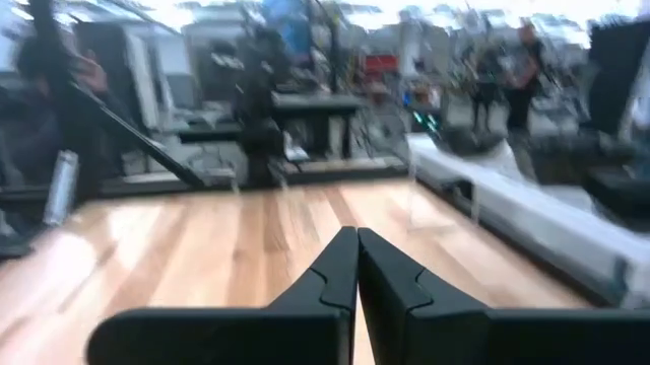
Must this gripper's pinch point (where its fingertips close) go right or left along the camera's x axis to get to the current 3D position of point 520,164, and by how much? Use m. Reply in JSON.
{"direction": "right", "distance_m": 0.165}

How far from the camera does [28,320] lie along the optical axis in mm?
343

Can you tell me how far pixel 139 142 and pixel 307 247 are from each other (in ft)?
1.533

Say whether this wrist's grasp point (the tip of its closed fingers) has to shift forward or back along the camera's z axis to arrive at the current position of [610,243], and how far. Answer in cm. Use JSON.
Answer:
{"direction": "forward", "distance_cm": 9.1}

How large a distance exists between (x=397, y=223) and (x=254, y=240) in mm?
240

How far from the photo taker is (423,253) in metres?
0.473

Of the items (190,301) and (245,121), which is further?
(245,121)

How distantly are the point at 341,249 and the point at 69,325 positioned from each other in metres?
0.386

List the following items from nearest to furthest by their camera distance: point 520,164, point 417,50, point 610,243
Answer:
point 610,243, point 520,164, point 417,50

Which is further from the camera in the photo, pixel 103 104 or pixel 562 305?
pixel 103 104

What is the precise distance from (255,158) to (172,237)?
286mm

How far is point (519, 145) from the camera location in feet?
1.022

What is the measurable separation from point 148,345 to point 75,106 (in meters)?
0.799

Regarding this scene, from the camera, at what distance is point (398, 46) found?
334.3cm

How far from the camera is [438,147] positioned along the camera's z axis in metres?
0.413

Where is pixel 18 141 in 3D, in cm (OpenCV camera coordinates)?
(-60.1, -8.5, 64.4)

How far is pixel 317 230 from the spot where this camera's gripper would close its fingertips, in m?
0.435

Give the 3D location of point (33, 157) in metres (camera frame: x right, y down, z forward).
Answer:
(-0.585, -0.055, 0.656)

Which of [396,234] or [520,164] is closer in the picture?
[520,164]

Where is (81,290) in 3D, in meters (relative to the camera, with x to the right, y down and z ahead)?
(-0.289, 0.126, 0.390)

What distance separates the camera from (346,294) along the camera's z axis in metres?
0.063

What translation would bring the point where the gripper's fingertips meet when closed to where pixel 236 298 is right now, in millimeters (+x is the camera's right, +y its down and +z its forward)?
(-112, 112, 269)

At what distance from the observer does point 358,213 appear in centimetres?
60.1

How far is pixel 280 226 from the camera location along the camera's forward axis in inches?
21.71

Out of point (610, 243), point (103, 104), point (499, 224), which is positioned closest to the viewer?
point (610, 243)

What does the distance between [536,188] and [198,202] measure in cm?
56.8

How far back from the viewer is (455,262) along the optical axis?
453mm
